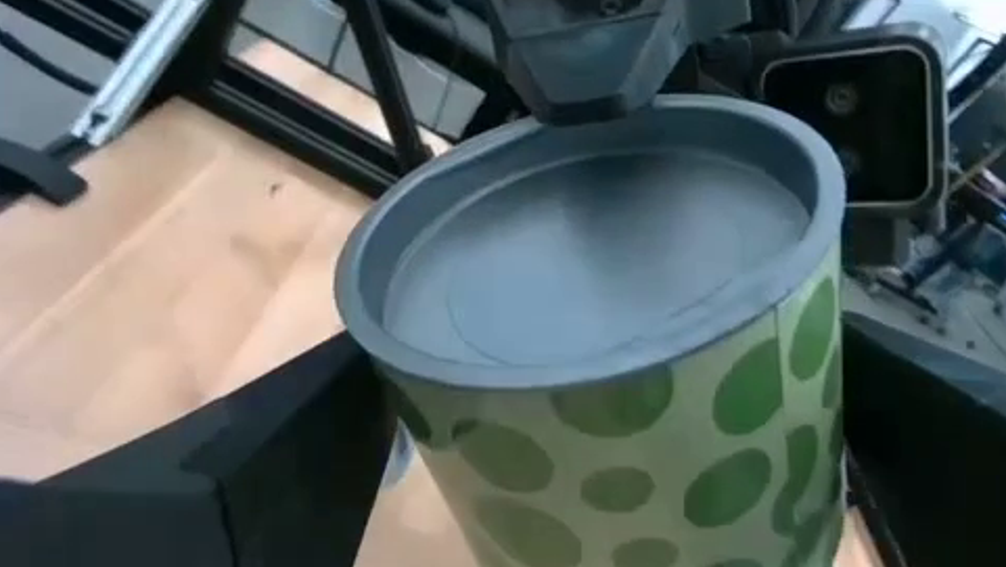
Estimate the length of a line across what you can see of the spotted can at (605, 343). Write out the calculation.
Physical size ≈ 5.7 cm
Endpoints: (358, 343), (841, 343)
Size in the image = 841 - 358 = 483 px
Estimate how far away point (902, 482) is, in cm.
8.7
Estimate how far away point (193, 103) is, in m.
0.55
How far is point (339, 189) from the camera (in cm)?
57.4
